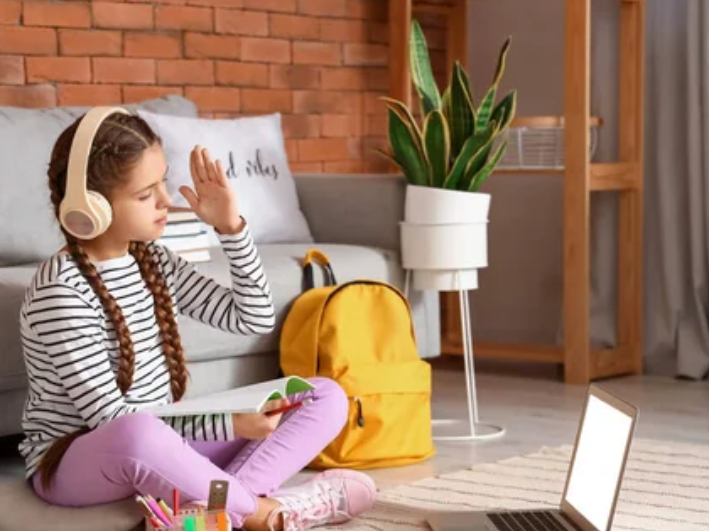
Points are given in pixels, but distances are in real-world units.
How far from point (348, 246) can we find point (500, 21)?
1.57 metres

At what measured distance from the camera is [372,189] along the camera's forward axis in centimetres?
389

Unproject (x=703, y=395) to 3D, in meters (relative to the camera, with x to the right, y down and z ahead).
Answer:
(0.93, 0.35, 4.14)

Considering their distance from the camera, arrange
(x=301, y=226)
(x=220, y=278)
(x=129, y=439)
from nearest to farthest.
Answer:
(x=129, y=439) → (x=220, y=278) → (x=301, y=226)

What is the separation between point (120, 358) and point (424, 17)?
272 cm

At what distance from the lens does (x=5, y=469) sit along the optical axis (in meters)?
3.28

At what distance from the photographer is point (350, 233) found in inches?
155

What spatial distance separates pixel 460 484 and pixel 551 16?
232 centimetres

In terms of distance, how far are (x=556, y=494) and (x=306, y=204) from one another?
142cm

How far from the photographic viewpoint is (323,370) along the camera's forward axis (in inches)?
127

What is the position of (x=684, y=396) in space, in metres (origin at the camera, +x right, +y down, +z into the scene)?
(0.88, 0.35, 4.13)

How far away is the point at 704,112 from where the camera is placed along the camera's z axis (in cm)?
439

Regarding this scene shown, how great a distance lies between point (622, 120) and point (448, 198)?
117 centimetres

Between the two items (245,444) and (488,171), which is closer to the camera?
(245,444)

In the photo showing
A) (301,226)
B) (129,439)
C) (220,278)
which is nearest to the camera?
(129,439)

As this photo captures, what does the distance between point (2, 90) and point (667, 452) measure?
1836 mm

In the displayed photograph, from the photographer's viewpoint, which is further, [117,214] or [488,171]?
[488,171]

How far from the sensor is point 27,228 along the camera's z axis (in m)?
3.36

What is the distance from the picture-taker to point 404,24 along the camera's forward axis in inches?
189

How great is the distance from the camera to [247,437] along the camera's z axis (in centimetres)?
250

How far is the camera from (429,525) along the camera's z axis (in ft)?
8.59

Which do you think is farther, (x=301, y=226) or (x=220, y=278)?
(x=301, y=226)

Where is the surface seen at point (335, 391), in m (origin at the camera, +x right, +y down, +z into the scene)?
(-0.04, 0.23, 2.81)
